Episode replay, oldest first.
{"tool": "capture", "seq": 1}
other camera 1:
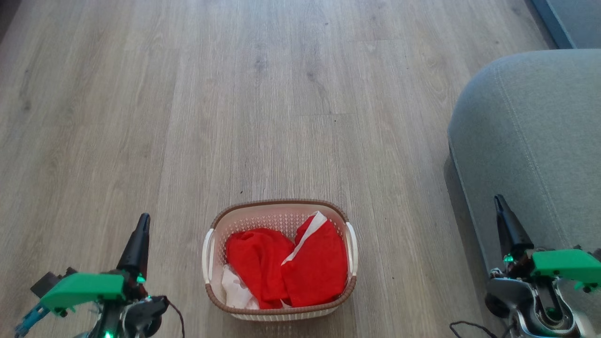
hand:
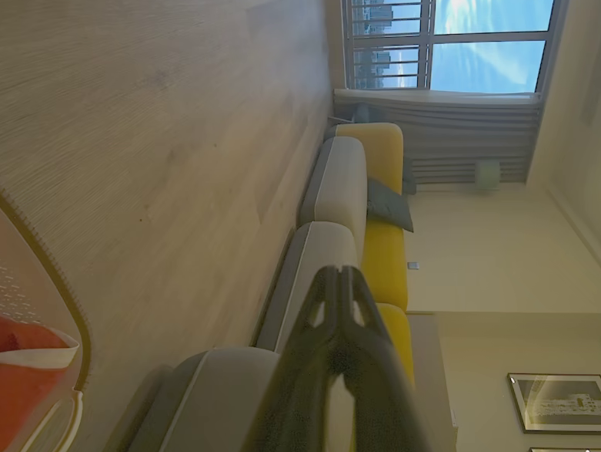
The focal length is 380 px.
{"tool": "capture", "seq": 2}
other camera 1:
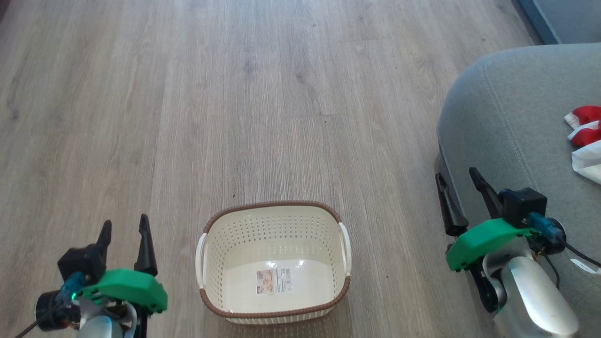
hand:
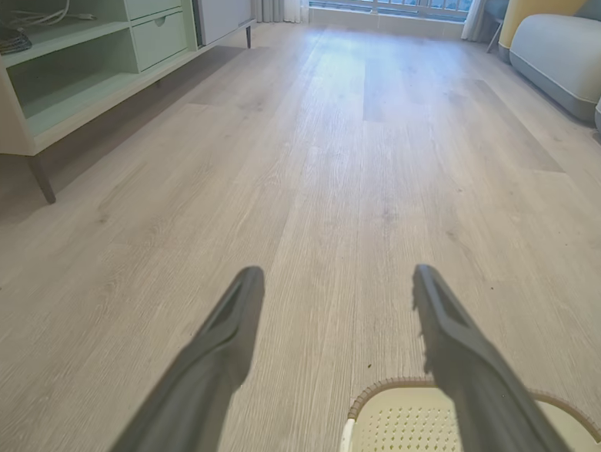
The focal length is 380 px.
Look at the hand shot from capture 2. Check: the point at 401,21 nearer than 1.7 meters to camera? No.
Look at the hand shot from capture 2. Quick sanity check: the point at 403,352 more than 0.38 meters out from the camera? Yes.
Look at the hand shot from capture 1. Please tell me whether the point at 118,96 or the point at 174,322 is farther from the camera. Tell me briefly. Farther: the point at 174,322
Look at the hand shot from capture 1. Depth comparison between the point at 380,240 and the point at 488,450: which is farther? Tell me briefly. The point at 380,240, I'd say.
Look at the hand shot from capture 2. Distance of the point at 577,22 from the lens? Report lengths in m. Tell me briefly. It's 2.0 meters away.
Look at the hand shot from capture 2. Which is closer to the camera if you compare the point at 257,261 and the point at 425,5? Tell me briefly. The point at 257,261 is nearer the lens.
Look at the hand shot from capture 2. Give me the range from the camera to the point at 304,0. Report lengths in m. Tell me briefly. Estimated at 3.3 meters.
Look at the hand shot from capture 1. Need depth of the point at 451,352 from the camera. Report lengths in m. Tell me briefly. Roughly 2.7 meters from the viewpoint.
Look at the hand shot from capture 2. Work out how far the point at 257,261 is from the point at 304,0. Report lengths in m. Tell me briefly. approx 3.2 meters
